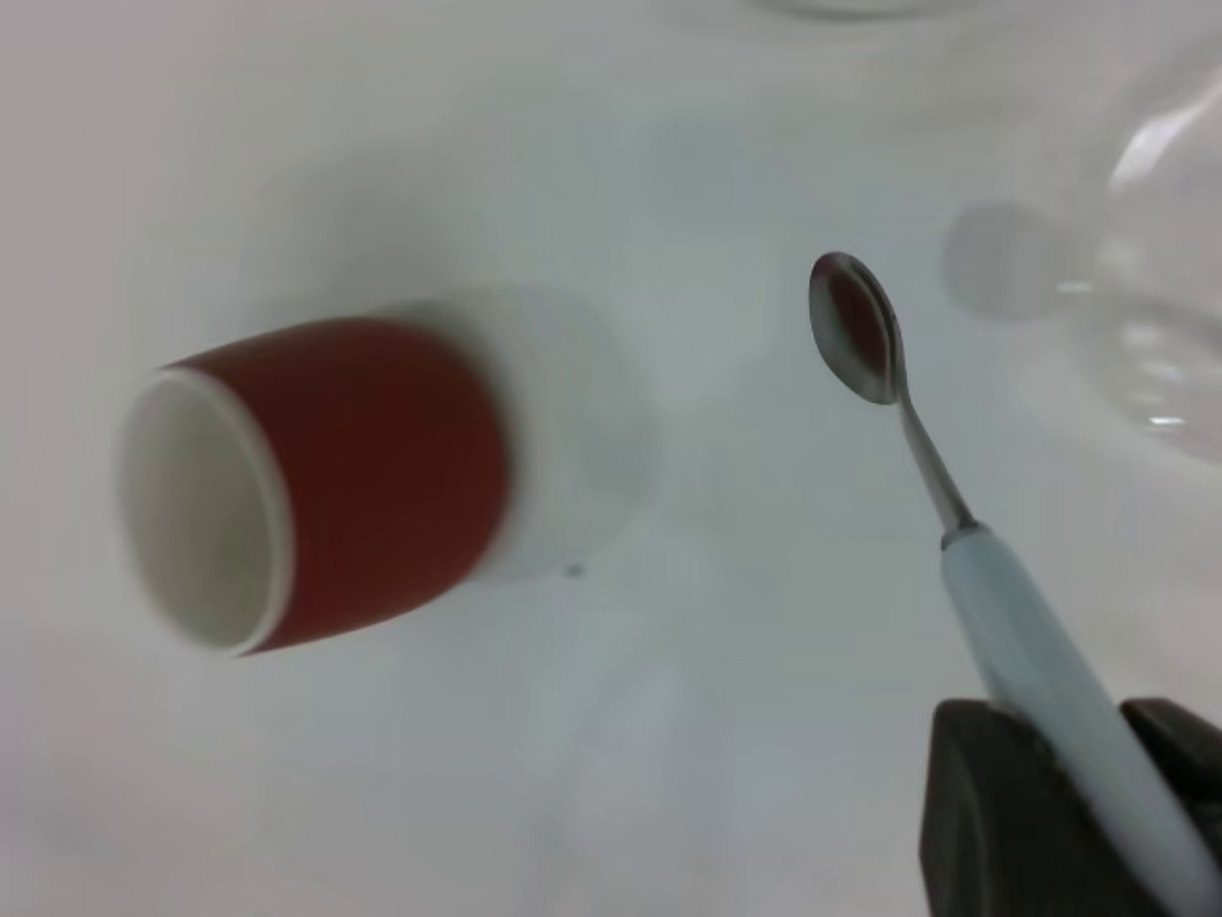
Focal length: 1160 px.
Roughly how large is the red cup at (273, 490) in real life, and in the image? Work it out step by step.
Physical span ≈ 11.3 cm
Edge pixels: (127, 527), (503, 433)
Span in pixels = √((503 − 127)² + (527 − 433)²) = 388 px
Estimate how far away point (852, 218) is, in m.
0.286
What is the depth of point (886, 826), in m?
0.316
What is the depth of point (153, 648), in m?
0.522
